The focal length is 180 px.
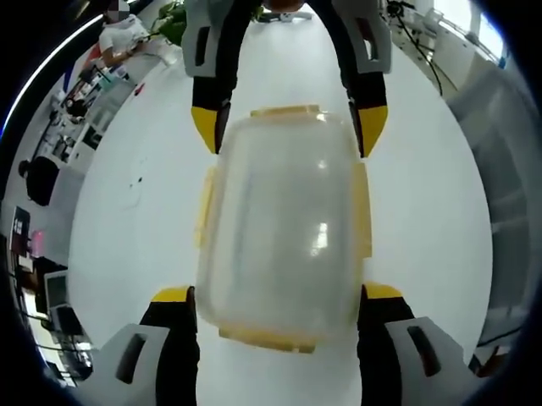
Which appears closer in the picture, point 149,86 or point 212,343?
point 212,343

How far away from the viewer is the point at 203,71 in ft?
0.264

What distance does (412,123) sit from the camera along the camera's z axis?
0.598ft

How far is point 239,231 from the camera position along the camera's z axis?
14.5cm

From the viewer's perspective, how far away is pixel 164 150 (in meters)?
0.272

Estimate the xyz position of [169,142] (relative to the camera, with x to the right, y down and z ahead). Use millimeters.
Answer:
(-194, -113, 275)

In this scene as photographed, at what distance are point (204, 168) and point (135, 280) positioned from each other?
21.4 centimetres

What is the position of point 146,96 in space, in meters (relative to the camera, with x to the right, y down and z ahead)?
(-0.479, -0.397, 0.444)

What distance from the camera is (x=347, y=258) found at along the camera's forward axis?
119mm

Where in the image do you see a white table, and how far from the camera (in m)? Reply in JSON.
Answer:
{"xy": [135, 220], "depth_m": 0.237}

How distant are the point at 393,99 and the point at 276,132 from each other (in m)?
0.212

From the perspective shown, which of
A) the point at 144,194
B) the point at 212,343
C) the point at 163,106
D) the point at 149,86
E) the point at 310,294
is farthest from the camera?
the point at 149,86

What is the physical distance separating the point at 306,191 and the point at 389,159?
122 millimetres

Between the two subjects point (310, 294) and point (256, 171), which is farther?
point (256, 171)

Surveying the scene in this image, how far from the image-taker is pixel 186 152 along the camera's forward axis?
25.1cm

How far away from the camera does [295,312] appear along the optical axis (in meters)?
0.113

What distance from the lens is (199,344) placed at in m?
0.152

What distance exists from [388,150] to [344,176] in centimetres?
9.9
